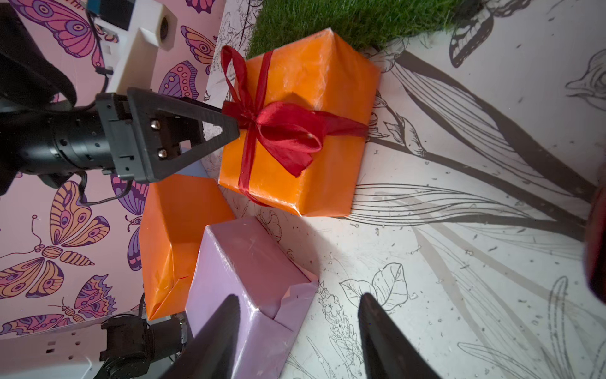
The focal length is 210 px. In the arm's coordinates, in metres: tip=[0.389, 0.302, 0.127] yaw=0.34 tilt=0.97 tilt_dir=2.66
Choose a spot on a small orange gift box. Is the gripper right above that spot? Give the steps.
Small orange gift box: pixel (186, 204)
Going straight down, the gripper lands at: (397, 271)
Gap right in the picture ≈ -0.292 m
Gap up in the picture ≈ 0.065 m
Picture right, in the arm's axes = (cos(yaw), sin(yaw)) = (cos(0.34), sin(0.34)) = (0.943, 0.333)
Picture up, in the arm's axes = (-sin(yaw), cos(yaw)) = (-0.333, 0.943)
Move = gap right · picture right + gap up · picture up = -0.292 · (0.943, 0.333) + 0.065 · (-0.333, 0.943) = (-0.297, -0.036) m
Goal = tip + move = (0.389, 0.302) + (-0.297, -0.036) = (0.092, 0.266) m
Distance to move = √((-0.297)² + (-0.036)²) = 0.299 m
Lined up (within 0.02 m)? 0.299 ≥ 0.02, so no
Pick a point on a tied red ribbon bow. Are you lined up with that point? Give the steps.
Tied red ribbon bow: pixel (291, 129)
Going straight down, the gripper lands at: (397, 271)
Gap right in the picture ≈ -0.033 m
Gap up in the picture ≈ 0.098 m
Picture right, in the arm's axes = (cos(yaw), sin(yaw)) = (cos(0.34), sin(0.34)) = (0.943, 0.333)
Picture up, in the arm's axes = (-sin(yaw), cos(yaw)) = (-0.333, 0.943)
Move = gap right · picture right + gap up · picture up = -0.033 · (0.943, 0.333) + 0.098 · (-0.333, 0.943) = (-0.064, 0.081) m
Goal = tip + move = (0.389, 0.302) + (-0.064, 0.081) = (0.325, 0.383) m
Distance to move = √((-0.064)² + 0.081²) = 0.103 m
Lined up (within 0.02 m)? 0.103 ≥ 0.02, so no
